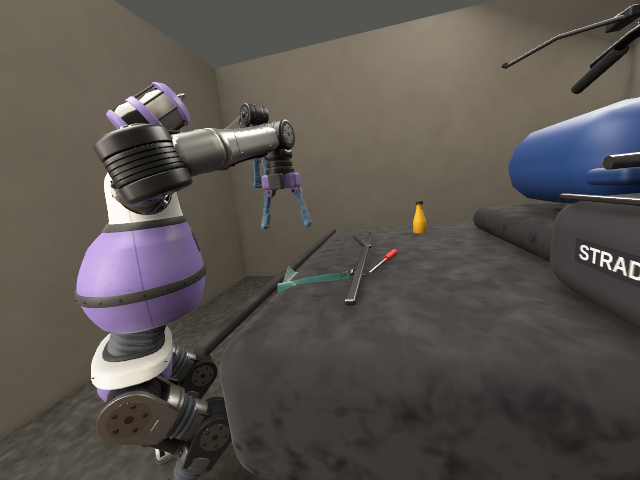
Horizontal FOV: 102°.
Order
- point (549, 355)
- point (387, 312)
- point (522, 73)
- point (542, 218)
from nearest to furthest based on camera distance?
point (549, 355)
point (387, 312)
point (542, 218)
point (522, 73)

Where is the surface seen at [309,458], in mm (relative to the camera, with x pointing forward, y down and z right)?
(367, 306, -15)

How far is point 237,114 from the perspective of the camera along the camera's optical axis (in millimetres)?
3169

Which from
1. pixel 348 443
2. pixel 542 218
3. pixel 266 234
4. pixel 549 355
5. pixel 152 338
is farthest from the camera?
pixel 266 234

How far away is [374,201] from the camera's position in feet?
9.826

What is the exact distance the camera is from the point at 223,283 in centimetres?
309.0

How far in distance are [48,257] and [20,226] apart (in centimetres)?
20.8

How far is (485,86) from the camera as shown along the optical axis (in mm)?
2529

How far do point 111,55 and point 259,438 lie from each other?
2678 mm

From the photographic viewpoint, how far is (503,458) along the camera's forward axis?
11.77 inches

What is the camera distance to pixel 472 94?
8.423 ft

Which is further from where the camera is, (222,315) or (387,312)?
(222,315)

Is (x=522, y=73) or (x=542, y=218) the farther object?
(x=522, y=73)

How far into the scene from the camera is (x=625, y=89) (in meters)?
2.295

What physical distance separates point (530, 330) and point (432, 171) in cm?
274.6

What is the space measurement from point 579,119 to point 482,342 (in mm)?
588

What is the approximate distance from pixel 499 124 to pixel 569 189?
2.536 meters

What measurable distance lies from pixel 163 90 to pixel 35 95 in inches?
54.20

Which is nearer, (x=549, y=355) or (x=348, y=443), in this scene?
(x=549, y=355)

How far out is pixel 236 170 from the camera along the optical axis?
10.892 feet

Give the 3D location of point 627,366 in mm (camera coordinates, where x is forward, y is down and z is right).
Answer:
(280, 135, 329)

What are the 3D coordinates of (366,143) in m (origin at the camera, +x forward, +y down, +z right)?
(2.889, -1.066, 0.514)

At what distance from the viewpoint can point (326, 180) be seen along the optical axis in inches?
121.10
